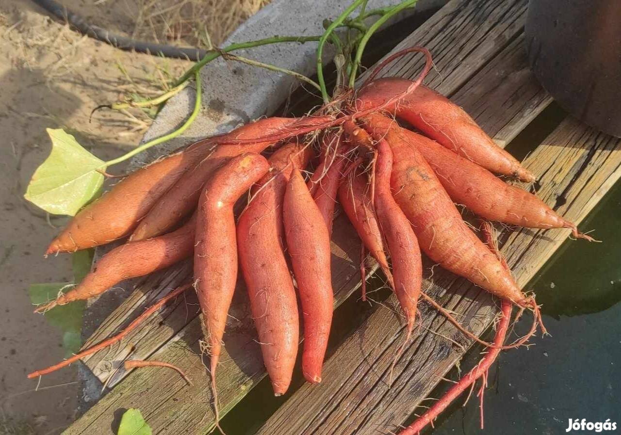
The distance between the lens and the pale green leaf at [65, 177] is twenty-four inches.
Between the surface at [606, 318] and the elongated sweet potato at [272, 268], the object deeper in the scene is the surface at [606, 318].
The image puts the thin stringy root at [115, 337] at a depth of twenty-three inches.
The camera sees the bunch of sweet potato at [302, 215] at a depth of twenty-two inches.
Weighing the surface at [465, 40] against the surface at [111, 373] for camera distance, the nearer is the surface at [111, 373].
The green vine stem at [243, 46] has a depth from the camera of twenty-five inches.
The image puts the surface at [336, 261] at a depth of twenty-four inches.
